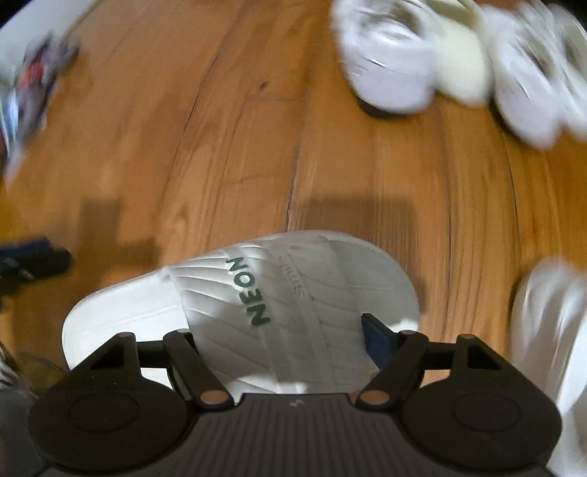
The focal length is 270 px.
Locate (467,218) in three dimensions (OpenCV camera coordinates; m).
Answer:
(0.140, -0.029, 0.187)

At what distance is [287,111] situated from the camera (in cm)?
23.4

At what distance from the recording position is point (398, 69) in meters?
0.172

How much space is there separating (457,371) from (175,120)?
0.320 m

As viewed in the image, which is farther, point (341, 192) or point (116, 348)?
point (341, 192)

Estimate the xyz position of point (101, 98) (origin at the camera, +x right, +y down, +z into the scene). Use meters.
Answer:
(-0.313, -0.255, 0.313)

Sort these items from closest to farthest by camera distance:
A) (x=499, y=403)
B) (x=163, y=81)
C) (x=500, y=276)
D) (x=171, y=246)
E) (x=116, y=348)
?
1. (x=499, y=403)
2. (x=116, y=348)
3. (x=500, y=276)
4. (x=171, y=246)
5. (x=163, y=81)

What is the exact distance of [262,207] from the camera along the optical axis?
217mm

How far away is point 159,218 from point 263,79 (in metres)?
0.180

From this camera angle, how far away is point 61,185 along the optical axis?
0.285 m

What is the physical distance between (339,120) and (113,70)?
0.430 metres

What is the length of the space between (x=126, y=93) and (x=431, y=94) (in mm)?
397

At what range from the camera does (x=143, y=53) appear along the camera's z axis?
32.0 cm

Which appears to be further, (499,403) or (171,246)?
(171,246)

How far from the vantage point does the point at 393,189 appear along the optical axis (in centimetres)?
20.2

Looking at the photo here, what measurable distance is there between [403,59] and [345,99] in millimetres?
76

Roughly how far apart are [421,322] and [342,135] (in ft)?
0.538

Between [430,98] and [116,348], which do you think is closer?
[116,348]

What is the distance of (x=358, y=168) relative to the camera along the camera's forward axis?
211 mm

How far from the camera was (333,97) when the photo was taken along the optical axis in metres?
0.230

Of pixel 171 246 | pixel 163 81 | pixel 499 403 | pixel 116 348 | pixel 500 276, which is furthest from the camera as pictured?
pixel 163 81

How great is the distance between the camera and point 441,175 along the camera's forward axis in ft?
0.650

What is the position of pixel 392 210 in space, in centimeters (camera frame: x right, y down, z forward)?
(7.6, -3.4, 19.9)
